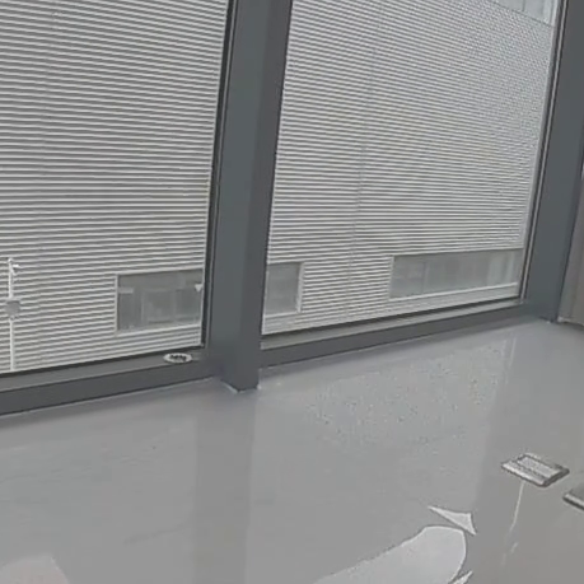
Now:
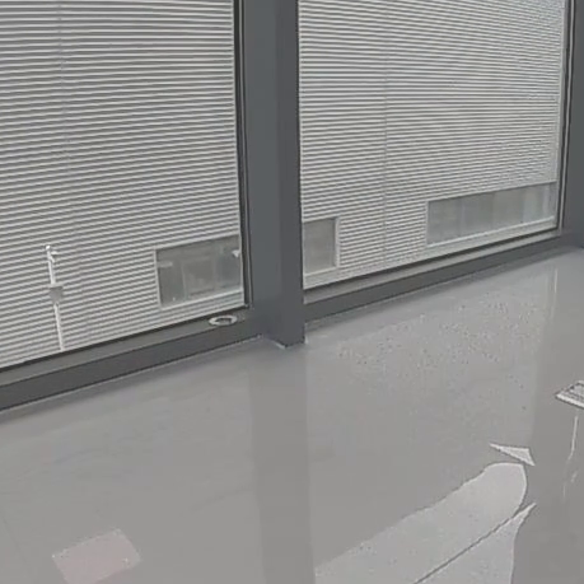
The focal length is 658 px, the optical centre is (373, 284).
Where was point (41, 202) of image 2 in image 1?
[9, 217]
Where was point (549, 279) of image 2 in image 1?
[506, 347]
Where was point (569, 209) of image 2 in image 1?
[532, 278]
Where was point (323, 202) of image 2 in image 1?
[290, 247]
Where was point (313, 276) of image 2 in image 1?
[273, 320]
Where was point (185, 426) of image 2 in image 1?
[128, 459]
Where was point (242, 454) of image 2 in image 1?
[183, 494]
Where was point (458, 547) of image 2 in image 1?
out of view
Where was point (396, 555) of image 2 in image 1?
out of view
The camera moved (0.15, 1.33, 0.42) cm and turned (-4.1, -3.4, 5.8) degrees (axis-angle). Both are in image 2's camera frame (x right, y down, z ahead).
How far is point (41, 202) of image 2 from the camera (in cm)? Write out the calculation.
Match in image 1: (9, 217)
Lens distortion: too large to triangulate
Depth: about 132.0 cm
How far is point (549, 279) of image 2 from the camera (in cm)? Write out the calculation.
Match in image 1: (506, 347)
Lens distortion: small
Corrected for the turn = (506, 347) rotated by (4.1, 3.4, -5.8) degrees = (550, 284)
Shift in y = 284 - 279 = 5 px, too small to triangulate
Depth: about 221.0 cm
